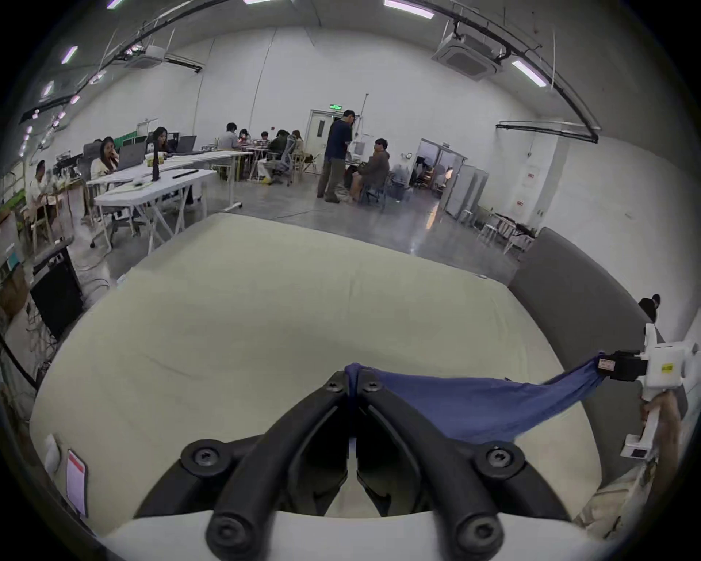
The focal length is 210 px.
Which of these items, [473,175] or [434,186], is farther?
[434,186]

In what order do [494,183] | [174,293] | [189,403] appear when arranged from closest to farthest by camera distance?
[189,403]
[174,293]
[494,183]

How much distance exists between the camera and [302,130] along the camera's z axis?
17.172ft

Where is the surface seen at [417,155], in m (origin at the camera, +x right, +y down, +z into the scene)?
(2.169, -4.068, 5.735)

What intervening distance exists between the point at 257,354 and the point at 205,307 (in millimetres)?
226

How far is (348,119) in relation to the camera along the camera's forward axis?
2773 millimetres

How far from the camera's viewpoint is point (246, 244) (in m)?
0.83

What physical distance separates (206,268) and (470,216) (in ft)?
21.59

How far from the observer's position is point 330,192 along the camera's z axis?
11.449ft

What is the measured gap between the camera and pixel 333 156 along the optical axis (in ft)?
9.94

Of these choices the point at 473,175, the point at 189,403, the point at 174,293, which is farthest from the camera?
the point at 473,175

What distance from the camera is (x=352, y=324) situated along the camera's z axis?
23.99 inches

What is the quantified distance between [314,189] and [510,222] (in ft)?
16.24

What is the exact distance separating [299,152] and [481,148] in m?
5.88

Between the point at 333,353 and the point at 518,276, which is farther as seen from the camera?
the point at 518,276

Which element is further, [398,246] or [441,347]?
[398,246]

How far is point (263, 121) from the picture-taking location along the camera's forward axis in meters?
4.96

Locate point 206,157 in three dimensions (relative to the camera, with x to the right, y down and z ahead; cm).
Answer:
(-125.7, -107.9, 131.7)

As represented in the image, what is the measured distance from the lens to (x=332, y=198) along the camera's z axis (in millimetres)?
3552

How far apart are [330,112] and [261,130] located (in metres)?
2.27

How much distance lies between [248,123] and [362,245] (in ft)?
23.39

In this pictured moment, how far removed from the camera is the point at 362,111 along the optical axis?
489.6 centimetres

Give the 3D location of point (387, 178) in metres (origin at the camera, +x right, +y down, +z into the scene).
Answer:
(0.699, -1.964, 3.625)
